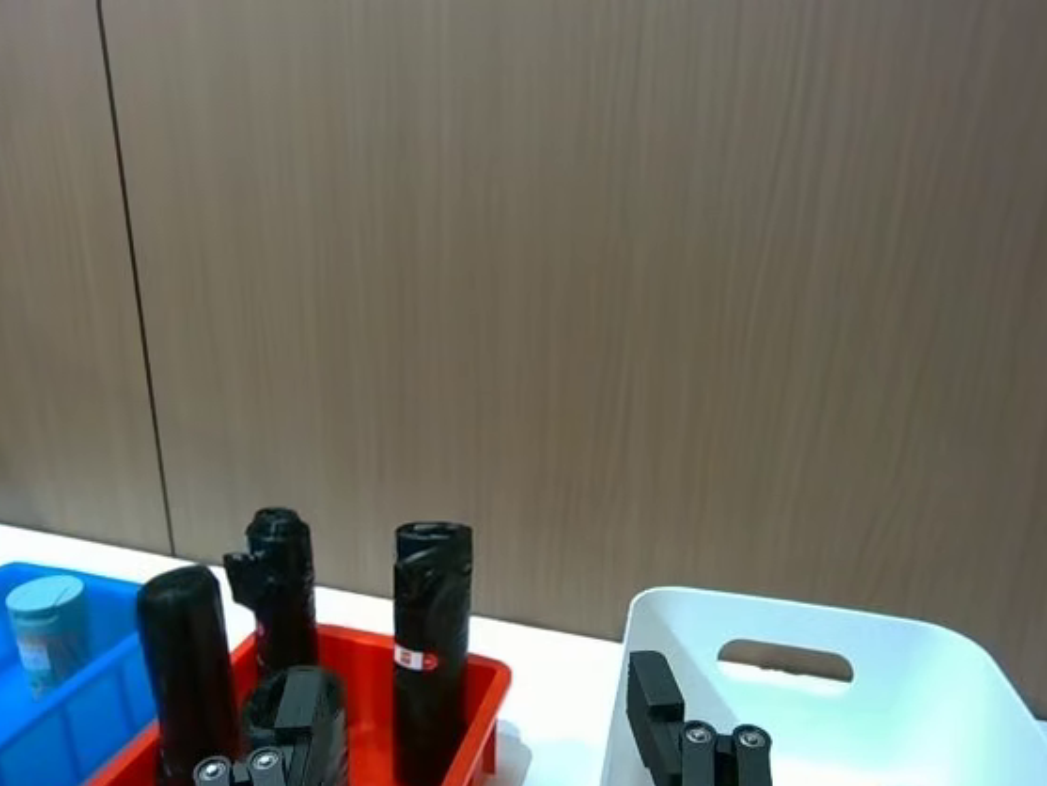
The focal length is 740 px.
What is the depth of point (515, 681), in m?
0.564
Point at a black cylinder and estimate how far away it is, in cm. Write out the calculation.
Position in the image: (433, 565)
Edge pixels: (396, 657), (465, 658)
Apparent span = √((465 - 396)² + (658 - 657)²) = 69 px
True span ≈ 4.1 cm
Depth = focal length × true span / apparent span = 740 × 4.1 / 69 = 44.0 cm
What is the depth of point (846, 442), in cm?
50.3
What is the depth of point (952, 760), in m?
0.404
